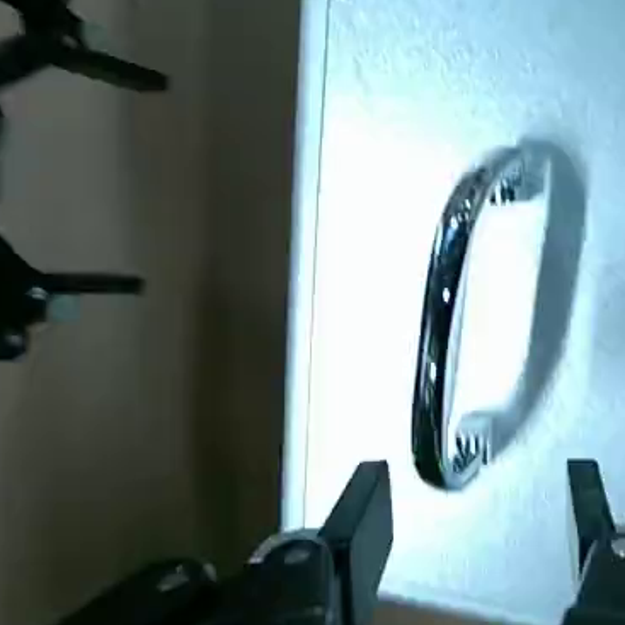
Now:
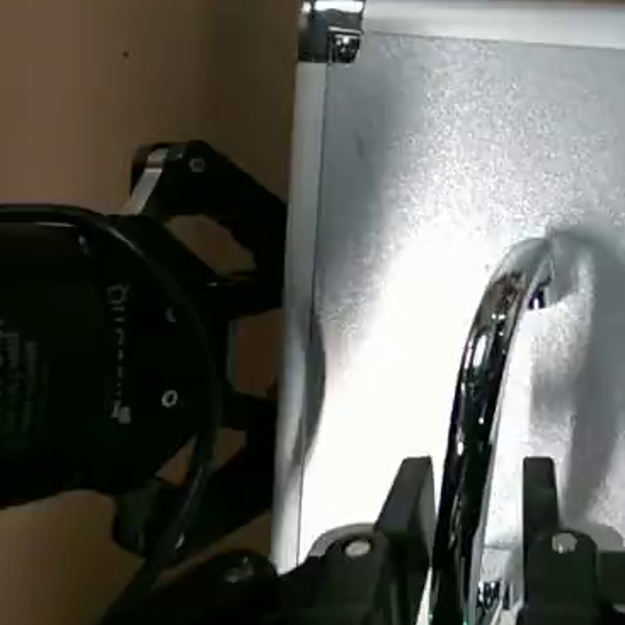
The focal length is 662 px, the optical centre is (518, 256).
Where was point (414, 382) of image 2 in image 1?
[406, 275]
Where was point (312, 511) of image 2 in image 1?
[319, 389]
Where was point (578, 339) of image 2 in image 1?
[544, 235]
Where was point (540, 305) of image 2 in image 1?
[511, 201]
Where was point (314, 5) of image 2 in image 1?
out of view
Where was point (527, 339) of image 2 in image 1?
[501, 235]
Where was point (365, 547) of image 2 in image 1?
on the gripper
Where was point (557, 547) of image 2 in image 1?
on the gripper
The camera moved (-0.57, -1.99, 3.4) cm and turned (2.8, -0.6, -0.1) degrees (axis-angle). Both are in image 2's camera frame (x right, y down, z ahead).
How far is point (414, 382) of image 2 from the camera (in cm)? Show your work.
Match in image 1: (406, 275)
Lens distortion: small
Without the rotation = (406, 275) rotated by (-2.8, 0.6, 0.1) degrees = (413, 307)
Parallax in y = 307 − 382 = -75 px
Pixels from centre = 307 − 256 = 51 px
Depth = (focal length × move down − pixels from centre × move ahead) / parallax = (662 × (-1.99) − 51 × 3.4) / (-75) = (-1317.38 − 173.4) / (-75) = -1490.78 / (-75) = 19.9 cm
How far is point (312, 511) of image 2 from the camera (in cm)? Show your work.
Match in image 1: (319, 389)
Lens distortion: small
Without the rotation = (319, 389) rotated by (-2.8, 0.6, 0.1) degrees = (324, 422)
Parallax in y = 422 − 511 = -89 px
Pixels from centre = 422 − 256 = 166 px
Depth = (focal length × move down − pixels from centre × move ahead) / parallax = (662 × (-1.99) − 166 × 3.4) / (-89) = (-1317.38 − 564.4) / (-89) = -1881.78 / (-89) = 21.1 cm
